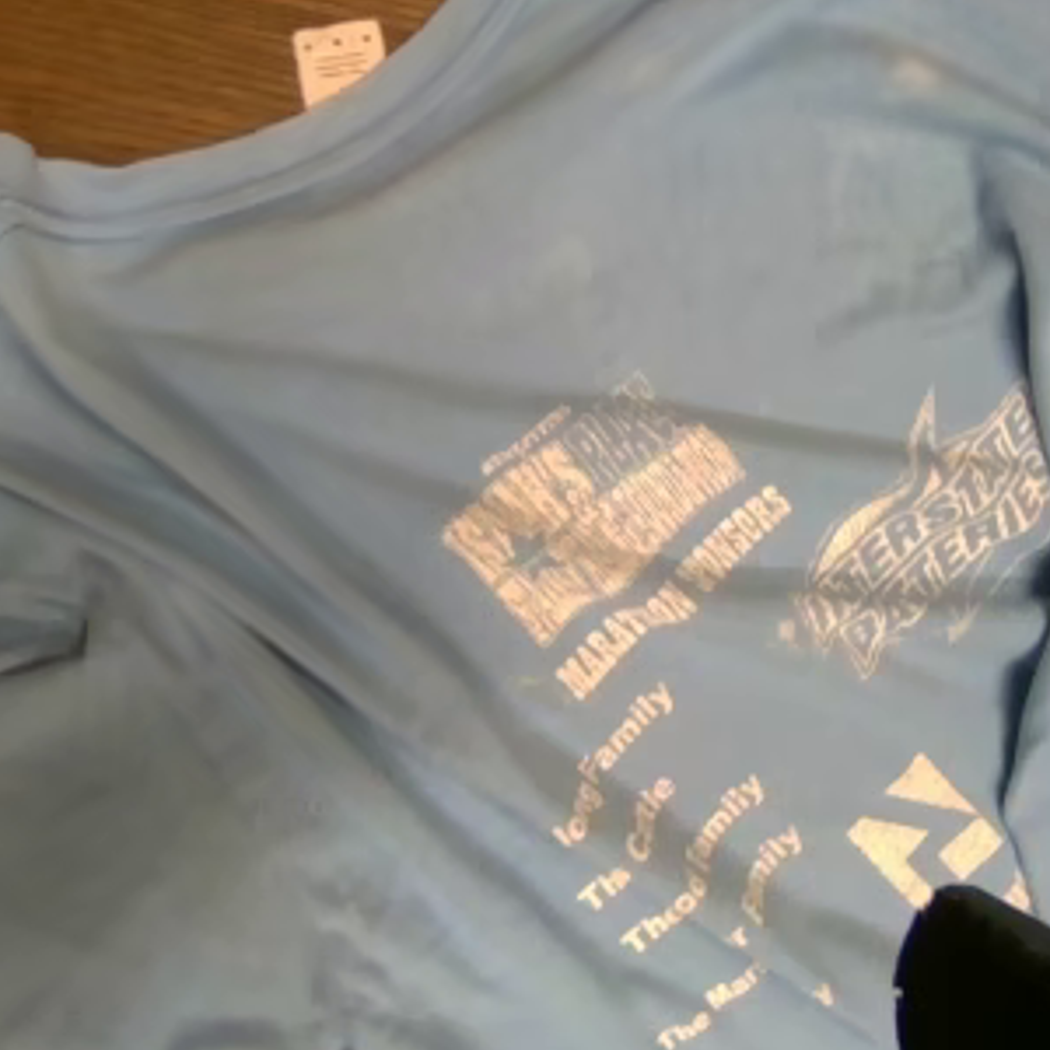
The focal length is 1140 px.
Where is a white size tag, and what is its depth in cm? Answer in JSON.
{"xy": [341, 50], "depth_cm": 33.4}
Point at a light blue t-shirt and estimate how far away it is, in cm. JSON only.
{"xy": [551, 453], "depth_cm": 34.4}
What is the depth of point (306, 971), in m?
0.341
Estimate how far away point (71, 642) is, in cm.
33.0
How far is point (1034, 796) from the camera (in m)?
0.366
